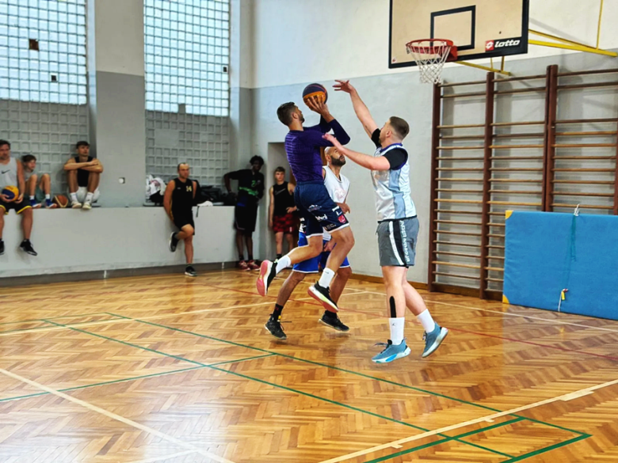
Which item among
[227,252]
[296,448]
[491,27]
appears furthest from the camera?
[227,252]

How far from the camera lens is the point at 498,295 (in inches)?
366

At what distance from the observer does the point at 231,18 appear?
516 inches

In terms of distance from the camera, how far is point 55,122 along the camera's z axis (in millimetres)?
10906

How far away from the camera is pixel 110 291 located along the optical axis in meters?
9.55

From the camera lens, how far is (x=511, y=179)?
9188mm

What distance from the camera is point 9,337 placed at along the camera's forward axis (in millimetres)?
6473

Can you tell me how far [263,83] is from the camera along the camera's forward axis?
42.4 feet

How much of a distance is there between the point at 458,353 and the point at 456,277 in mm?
3915

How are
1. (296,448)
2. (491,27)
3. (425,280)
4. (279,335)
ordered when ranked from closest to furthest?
(296,448), (279,335), (491,27), (425,280)

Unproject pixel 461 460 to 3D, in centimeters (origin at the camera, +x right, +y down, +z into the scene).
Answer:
(77, 115, 360)

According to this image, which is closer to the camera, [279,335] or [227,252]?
[279,335]

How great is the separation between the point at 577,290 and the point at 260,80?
23.3ft

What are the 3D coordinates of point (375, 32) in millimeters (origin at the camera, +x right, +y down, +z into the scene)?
(1021, -3045, 10875)

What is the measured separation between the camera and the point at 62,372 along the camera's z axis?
5.27m

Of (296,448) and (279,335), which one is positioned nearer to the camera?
(296,448)

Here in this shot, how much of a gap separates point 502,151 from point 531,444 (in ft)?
19.9

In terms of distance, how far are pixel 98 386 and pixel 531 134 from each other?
248 inches

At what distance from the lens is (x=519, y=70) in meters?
9.14

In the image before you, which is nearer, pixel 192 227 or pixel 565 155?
pixel 565 155

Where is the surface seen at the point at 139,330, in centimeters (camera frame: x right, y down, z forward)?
(-163, 96, 688)

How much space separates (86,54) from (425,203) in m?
5.76

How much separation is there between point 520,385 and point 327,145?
249cm
